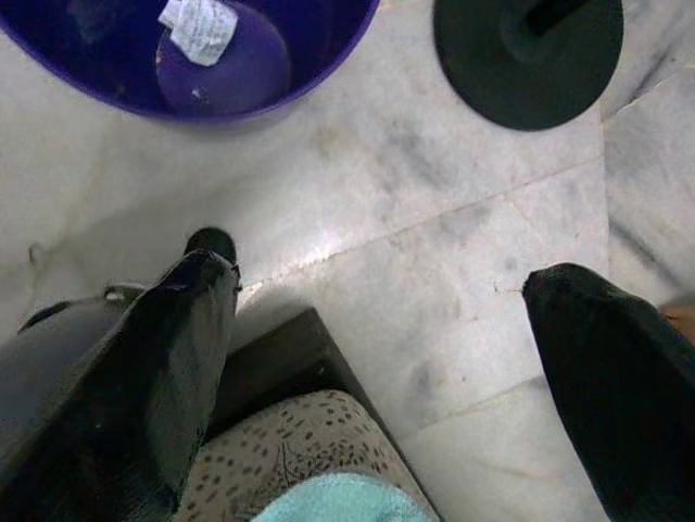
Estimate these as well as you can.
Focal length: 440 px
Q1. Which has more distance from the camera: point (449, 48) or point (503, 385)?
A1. Point (503, 385) is the more distant one.

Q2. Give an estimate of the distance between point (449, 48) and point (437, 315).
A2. It comes to 0.38 meters.

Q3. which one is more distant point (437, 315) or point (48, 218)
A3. The more distant is point (437, 315).

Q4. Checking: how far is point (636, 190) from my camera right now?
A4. It's 0.70 meters away.

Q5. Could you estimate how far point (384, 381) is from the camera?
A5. It's 0.66 meters away.

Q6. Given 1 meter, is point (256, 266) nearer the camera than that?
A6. Yes.

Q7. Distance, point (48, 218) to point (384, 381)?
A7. Roughly 0.51 meters.

